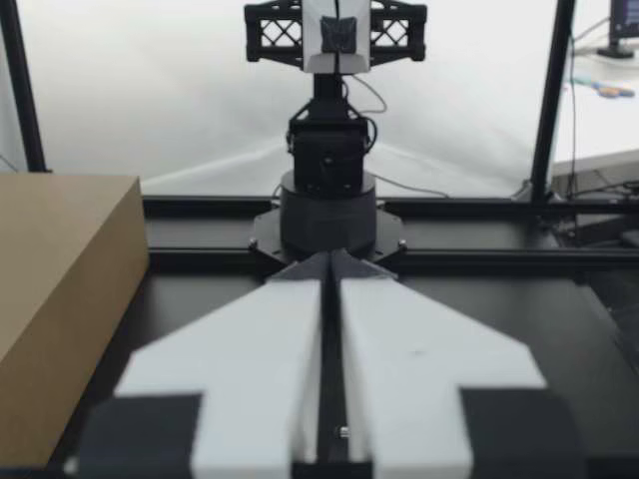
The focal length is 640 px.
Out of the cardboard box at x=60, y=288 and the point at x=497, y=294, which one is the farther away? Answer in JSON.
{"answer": "point at x=497, y=294"}
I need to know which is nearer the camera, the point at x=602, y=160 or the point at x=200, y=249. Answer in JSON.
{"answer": "point at x=200, y=249"}
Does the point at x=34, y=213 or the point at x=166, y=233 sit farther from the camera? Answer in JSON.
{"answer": "point at x=166, y=233"}
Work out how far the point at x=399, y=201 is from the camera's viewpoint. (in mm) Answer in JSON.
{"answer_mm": 939}
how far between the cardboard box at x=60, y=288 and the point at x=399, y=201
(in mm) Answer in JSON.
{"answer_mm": 530}
